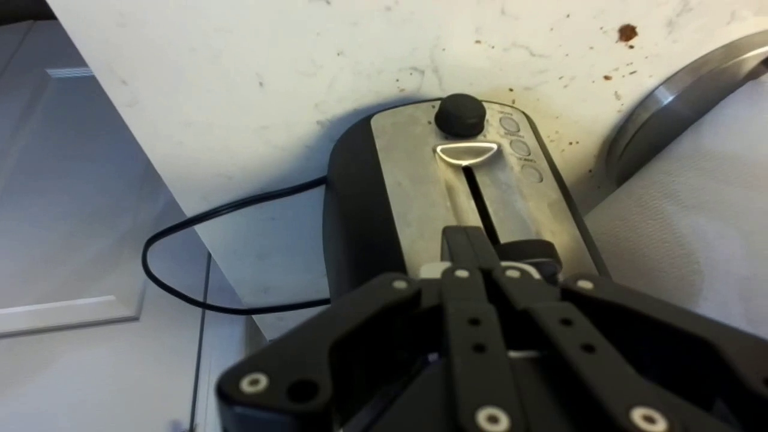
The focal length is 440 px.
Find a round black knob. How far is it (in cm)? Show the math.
Location: (459, 116)
Edge pixels: (436, 112), (485, 119)
Size in the image = √((485 - 436)² + (119 - 112)²) = 49 px
True size ≈ 2.8 cm
Depth = focal length × true size / size in the image = 440 × 2.8 / 49 = 25.1 cm
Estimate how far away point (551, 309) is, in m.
0.10
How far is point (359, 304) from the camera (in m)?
0.11
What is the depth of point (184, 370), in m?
0.55
